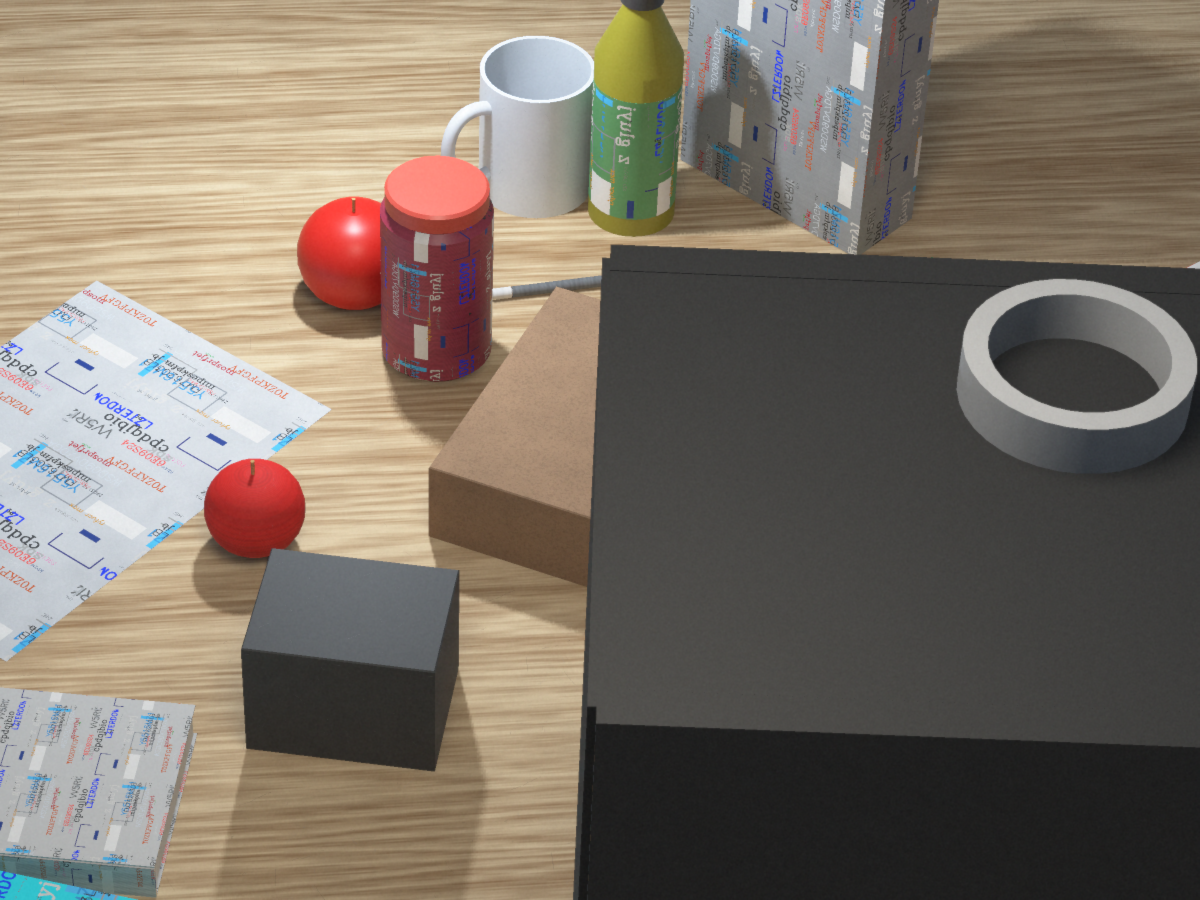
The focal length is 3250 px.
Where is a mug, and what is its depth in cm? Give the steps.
Pixel: (532, 125)
Edges: (513, 214), (520, 37)
Span in pixels = √((520 − 513)² + (214 − 37)²) = 177 px
Real span ≈ 12.4 cm
Distance from the camera = focal length × real span / span in pixels = 3250 × 12.4 / 177 = 227.7 cm
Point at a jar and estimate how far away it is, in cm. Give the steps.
Pixel: (436, 268)
Edges: (437, 156), (437, 381)
Span in pixels = 381 − 156 = 225 px
Real span ≈ 14.9 cm
Distance from the camera = focal length × real span / span in pixels = 3250 × 14.9 / 225 = 215.2 cm
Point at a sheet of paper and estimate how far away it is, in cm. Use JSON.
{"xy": [115, 446], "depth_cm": 208.6}
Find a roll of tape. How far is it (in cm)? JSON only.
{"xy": [1062, 428], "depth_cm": 130.6}
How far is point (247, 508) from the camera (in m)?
1.975
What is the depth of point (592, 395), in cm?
205.0
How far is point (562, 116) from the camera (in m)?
2.228
